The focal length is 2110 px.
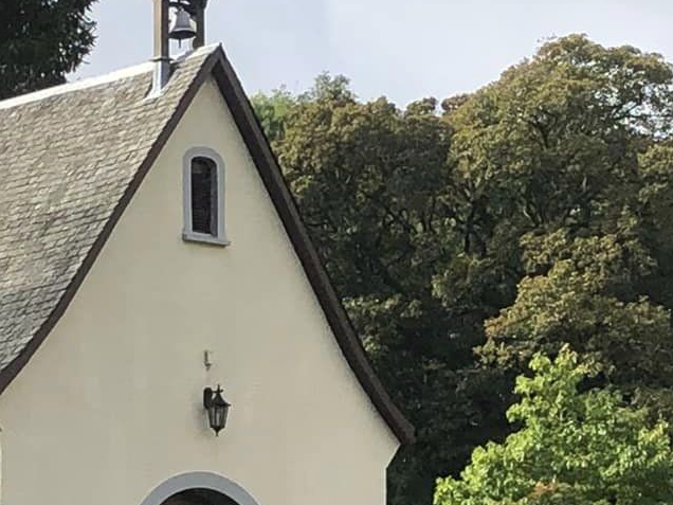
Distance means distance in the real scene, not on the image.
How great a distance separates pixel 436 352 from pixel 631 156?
668 cm

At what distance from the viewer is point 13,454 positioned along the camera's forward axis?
22.9 m

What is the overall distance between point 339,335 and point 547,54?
2622cm

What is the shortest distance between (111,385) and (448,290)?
2688cm

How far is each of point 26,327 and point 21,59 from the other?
1849 cm

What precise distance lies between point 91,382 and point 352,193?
28.3 m

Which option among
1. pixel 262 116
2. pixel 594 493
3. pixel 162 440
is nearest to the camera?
pixel 162 440

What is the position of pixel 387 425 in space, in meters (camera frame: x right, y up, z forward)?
(0.66, -2.21, 26.97)

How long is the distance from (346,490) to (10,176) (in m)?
5.77

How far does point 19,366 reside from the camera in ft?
75.1

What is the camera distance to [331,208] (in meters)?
51.6

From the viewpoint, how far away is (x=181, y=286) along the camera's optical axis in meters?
24.8

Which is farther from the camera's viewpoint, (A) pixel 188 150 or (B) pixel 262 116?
(B) pixel 262 116

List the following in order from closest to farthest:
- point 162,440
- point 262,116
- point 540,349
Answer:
point 162,440 < point 540,349 < point 262,116

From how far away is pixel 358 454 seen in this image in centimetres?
2654

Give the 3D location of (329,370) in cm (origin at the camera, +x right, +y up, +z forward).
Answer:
(-9, -146, 2629)

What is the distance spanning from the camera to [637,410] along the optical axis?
4398 cm

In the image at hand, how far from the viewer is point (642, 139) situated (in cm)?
4984

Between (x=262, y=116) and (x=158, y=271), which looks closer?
(x=158, y=271)

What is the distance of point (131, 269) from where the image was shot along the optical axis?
24349mm

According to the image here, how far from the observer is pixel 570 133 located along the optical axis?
163ft

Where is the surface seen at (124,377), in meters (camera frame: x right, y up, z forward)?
(-2.42, -1.43, 24.12)

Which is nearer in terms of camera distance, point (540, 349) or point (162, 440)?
point (162, 440)
